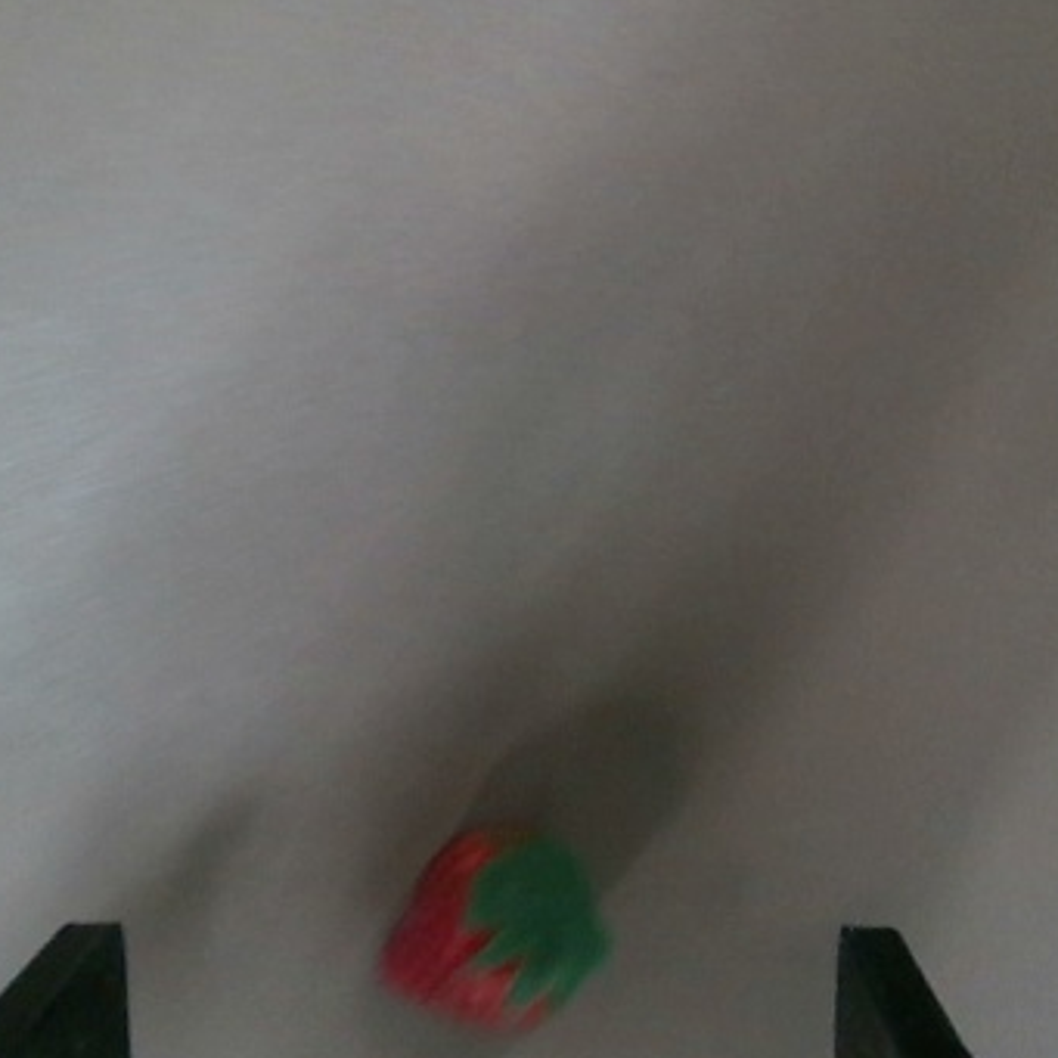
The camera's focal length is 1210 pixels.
[request] i wonder if the loose strawberry is wider than 70 millimetres
Answer yes or no.
[reply] no
[request] what is distance of the loose strawberry to the camera
Tell me briefly.
[reply] Somewhere near 191 millimetres.
